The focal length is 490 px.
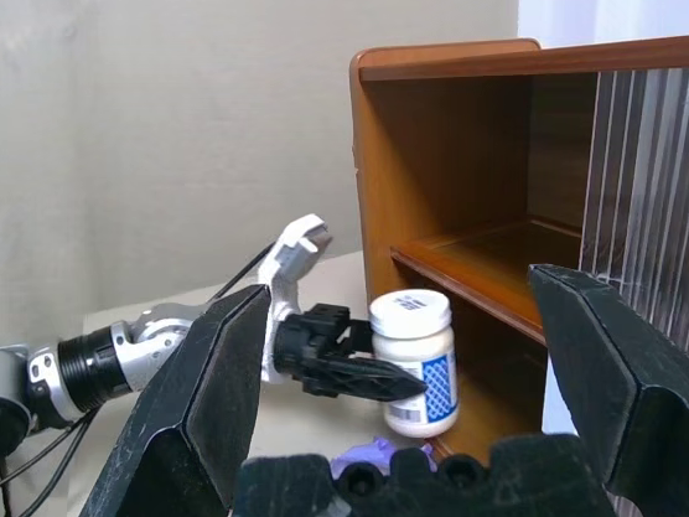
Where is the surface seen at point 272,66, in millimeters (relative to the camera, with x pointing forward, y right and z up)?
(761, -114, 302)

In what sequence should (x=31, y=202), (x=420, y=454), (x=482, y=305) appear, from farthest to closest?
1. (x=31, y=202)
2. (x=482, y=305)
3. (x=420, y=454)

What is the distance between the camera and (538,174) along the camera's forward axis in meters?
0.45

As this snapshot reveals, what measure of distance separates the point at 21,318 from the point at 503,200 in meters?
0.73

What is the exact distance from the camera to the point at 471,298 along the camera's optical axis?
1.017 ft

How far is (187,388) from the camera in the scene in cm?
7.3

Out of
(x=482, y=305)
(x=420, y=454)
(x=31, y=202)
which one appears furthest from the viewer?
(x=31, y=202)

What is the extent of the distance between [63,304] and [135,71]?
37.8 cm

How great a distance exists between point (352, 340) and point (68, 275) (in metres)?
0.58

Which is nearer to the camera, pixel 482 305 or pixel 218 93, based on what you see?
pixel 482 305

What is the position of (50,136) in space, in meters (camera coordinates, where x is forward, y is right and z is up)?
(0.688, -0.424, 0.175)

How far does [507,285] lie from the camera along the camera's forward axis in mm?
317

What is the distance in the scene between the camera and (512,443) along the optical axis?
2.46 inches

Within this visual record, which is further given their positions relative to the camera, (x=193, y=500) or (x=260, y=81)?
(x=260, y=81)

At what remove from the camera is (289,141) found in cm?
80.6

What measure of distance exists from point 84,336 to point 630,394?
359mm

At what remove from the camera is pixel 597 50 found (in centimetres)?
19.0

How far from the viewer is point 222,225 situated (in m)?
0.81

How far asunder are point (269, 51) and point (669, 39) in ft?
2.21

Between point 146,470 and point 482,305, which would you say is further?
point 482,305

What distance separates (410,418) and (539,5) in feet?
2.48

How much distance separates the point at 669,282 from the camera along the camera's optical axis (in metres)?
0.19

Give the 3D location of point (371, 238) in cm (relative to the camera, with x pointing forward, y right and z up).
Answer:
(39.2, 2.1, 1.5)
